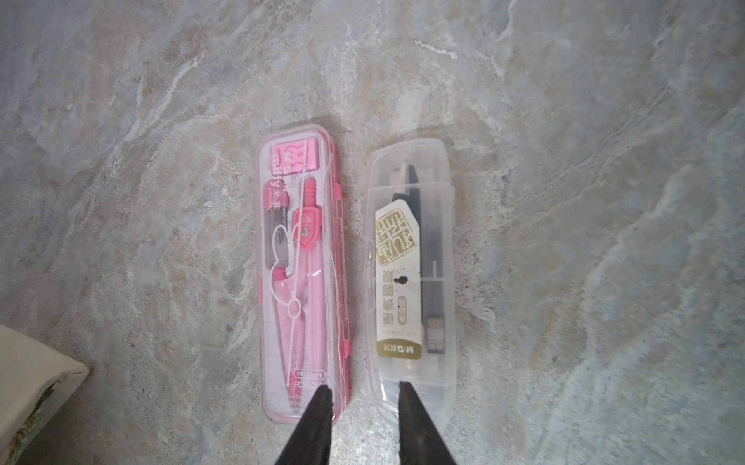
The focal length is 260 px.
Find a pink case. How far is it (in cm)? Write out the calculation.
Position in the image: (301, 233)
Endpoints: (257, 275), (344, 272)
Size in pixels = sqrt((344 - 257)^2 + (275 - 272)^2) = 87 px
Real size: about 5.5 cm
Distance = focal length * real size / size in pixels = 260 * 5.5 / 87 = 16.4 cm
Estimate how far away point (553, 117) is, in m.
0.135
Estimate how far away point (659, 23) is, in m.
0.126
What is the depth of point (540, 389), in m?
0.128
